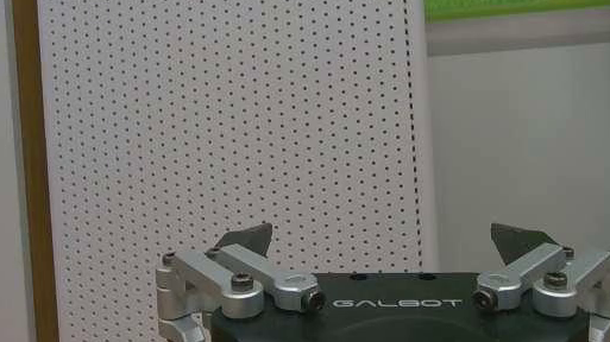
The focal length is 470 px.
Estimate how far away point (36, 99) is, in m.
0.73
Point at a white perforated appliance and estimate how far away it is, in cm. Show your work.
Location: (226, 71)
Opposite edges: (46, 122), (424, 99)
Apparent size = √((424 - 46)² + (122 - 99)²) = 379 px
Real size ≈ 53.0 cm
Depth = focal length · real size / apparent size = 470 · 53.0 / 379 = 65.7 cm
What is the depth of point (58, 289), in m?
0.66
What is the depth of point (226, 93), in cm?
62.9
